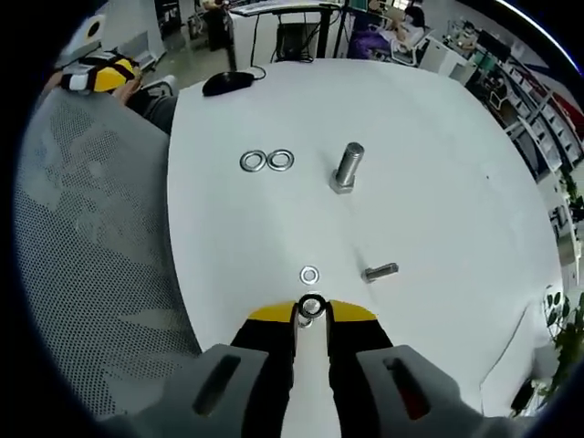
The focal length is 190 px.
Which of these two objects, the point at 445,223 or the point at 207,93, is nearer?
the point at 445,223

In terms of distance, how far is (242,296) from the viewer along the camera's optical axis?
0.18 meters

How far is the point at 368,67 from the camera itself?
40.8 cm

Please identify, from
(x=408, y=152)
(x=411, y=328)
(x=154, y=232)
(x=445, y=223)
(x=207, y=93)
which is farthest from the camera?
(x=207, y=93)

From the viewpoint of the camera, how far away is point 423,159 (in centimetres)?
27.1

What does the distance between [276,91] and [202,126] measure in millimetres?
157

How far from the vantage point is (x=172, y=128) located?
27.1 cm

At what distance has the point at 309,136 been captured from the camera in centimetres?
26.6

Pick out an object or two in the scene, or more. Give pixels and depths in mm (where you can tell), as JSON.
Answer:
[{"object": "small bolt", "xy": [380, 271], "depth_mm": 159}, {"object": "grey mesh chair", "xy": [91, 237]}, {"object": "white table", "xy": [438, 182], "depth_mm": 255}, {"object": "small washer", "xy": [310, 307], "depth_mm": 127}, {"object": "threaded stud", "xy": [347, 167], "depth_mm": 195}]

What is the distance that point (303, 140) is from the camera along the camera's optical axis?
0.26m

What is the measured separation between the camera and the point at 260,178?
0.765 ft

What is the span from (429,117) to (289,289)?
45.2cm

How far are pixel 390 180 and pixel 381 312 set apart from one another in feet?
0.56

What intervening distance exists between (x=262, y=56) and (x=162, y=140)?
1961mm

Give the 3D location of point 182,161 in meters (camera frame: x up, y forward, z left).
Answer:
(0.085, 0.241, 0.186)

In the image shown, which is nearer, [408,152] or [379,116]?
[408,152]

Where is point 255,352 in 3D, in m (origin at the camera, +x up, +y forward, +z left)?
(-0.049, 0.055, 0.018)

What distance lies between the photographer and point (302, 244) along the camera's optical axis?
20.5cm
